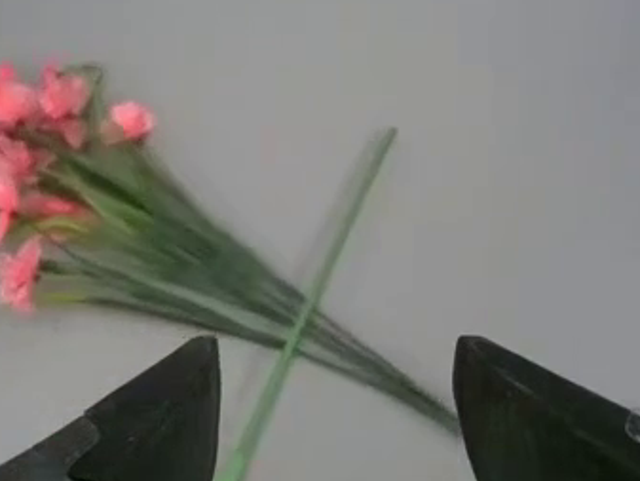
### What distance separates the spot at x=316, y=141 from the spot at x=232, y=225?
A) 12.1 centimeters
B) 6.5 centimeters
B)

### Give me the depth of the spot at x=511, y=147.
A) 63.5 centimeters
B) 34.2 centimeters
B)

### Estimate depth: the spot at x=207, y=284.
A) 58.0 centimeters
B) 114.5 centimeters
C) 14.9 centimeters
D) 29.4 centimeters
D)

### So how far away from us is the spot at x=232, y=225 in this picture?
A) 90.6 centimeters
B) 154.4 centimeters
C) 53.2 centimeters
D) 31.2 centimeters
D)

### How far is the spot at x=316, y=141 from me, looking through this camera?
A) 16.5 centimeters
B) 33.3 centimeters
B)

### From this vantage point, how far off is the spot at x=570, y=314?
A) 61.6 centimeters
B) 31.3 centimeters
B)

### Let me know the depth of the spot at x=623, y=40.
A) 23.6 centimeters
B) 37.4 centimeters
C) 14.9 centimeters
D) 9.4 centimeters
B)

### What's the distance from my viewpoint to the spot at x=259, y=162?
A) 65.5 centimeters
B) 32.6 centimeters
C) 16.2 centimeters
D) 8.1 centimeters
B)

